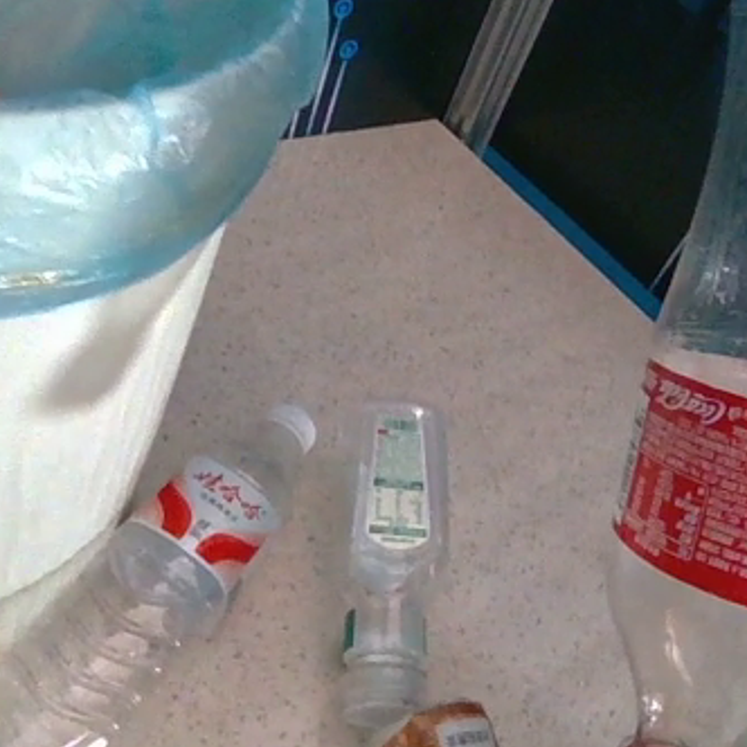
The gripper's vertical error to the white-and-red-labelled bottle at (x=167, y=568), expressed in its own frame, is 21 cm down.
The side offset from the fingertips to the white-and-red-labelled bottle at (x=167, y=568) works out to 11 cm left.
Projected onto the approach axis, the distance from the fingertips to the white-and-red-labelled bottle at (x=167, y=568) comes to 22 cm.
